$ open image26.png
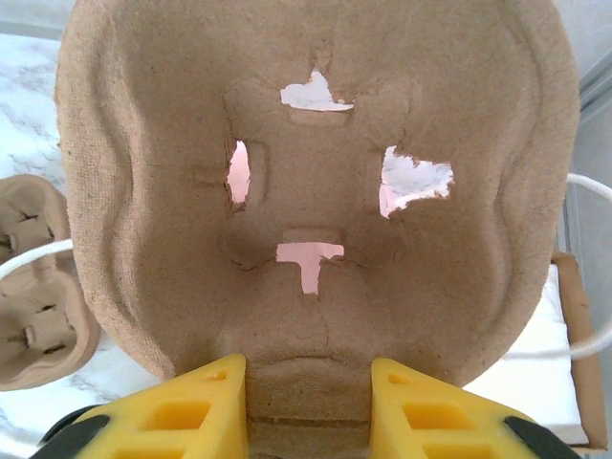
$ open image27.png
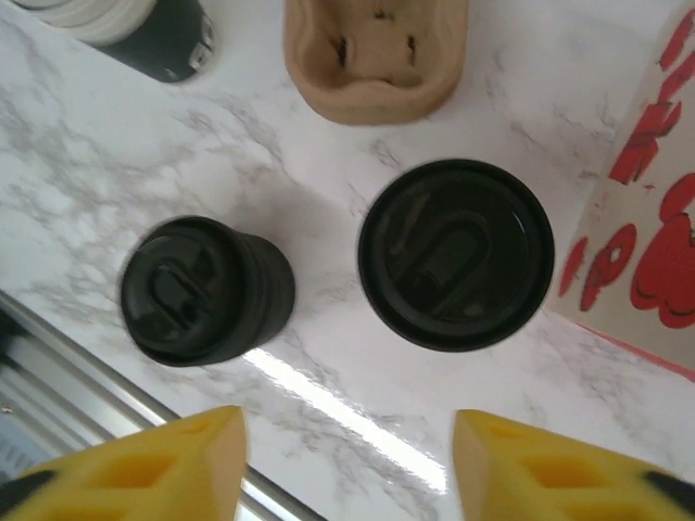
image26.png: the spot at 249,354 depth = 8.8 cm
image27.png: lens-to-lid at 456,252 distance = 18.3 cm
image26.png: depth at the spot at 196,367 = 8.8 cm
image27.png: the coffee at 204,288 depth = 23.3 cm
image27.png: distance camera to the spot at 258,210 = 33.1 cm
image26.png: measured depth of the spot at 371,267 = 11.6 cm
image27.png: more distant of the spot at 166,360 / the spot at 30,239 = the spot at 30,239
